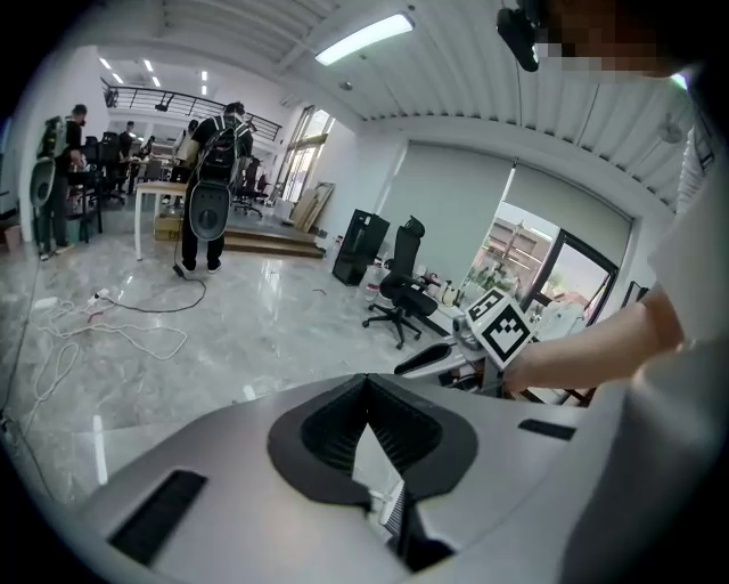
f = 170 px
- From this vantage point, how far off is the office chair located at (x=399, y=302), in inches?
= 65.2
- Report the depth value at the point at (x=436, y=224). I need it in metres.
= 2.381
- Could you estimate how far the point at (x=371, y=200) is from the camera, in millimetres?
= 2841
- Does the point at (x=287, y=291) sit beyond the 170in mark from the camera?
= no
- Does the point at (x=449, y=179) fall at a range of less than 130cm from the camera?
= no
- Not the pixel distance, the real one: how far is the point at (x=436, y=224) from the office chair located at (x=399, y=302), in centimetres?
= 152.9
